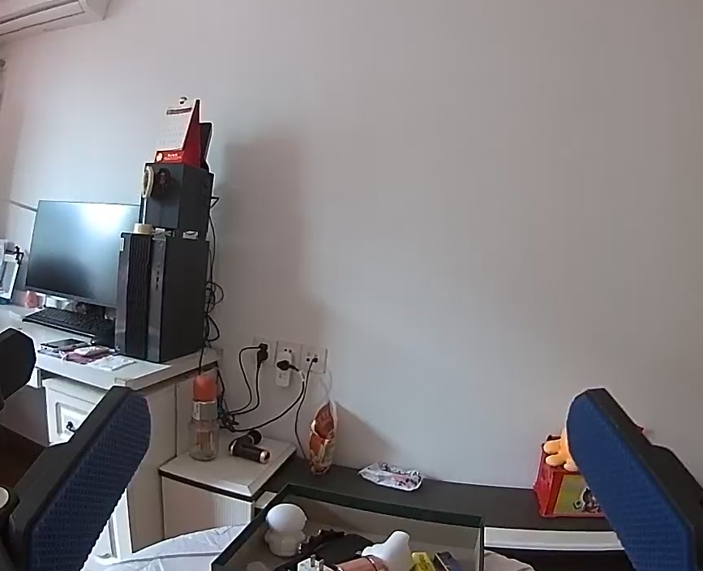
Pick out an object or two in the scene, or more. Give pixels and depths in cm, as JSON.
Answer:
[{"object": "red box", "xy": [563, 482], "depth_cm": 124.9}, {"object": "monitor", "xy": [80, 252], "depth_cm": 161.2}, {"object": "low dark cabinet", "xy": [494, 495], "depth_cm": 141.5}, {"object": "black computer tower", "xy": [162, 296], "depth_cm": 134.3}]

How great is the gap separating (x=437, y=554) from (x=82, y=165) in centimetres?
193.2

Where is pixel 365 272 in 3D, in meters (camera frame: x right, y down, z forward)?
(0.043, -0.039, 1.574)

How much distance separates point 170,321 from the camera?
1396 mm

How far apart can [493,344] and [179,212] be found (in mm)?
1029

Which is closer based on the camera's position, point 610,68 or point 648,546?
point 648,546

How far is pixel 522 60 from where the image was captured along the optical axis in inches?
57.49

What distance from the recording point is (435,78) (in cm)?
152.1

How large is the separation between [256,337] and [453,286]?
0.666 m

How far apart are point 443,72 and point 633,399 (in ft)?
4.068

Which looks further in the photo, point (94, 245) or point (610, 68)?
point (94, 245)

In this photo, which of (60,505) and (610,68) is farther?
(610,68)

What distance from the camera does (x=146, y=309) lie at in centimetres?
135.6

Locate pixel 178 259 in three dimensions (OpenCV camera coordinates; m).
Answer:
(-0.506, -0.073, 1.405)

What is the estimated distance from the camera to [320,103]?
159.9 centimetres

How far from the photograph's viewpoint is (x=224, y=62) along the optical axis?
1.675 meters

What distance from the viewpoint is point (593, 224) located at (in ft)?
4.682

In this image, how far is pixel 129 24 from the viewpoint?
177.7 centimetres
